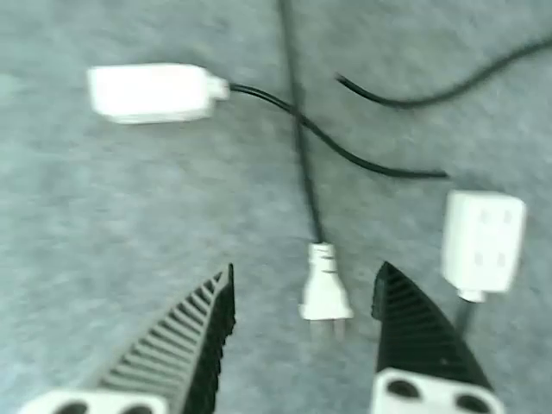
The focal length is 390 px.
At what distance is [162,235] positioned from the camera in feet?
0.69

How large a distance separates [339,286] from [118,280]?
11.9 cm

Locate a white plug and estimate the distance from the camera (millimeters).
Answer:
[325,294], 209 millimeters

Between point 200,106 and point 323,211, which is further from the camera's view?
point 323,211

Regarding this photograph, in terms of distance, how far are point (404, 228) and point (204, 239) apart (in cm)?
11.0

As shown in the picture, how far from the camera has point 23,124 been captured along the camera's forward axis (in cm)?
20.2

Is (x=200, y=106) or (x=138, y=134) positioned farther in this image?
(x=138, y=134)

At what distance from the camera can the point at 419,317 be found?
102 millimetres

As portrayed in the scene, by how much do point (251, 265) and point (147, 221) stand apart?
2.37 inches

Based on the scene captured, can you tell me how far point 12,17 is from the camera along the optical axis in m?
0.20

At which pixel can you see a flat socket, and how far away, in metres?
(153, 91), 0.177 metres

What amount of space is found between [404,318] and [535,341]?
17.4 cm

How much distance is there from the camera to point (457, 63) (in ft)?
0.69

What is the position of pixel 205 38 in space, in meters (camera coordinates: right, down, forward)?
(-0.036, -0.088, 0.204)

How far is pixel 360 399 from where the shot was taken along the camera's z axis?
22.0 cm

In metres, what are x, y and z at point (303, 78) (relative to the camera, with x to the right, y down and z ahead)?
(0.015, -0.069, 0.208)

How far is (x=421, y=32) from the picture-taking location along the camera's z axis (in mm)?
209

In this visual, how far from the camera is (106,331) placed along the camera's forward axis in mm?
211
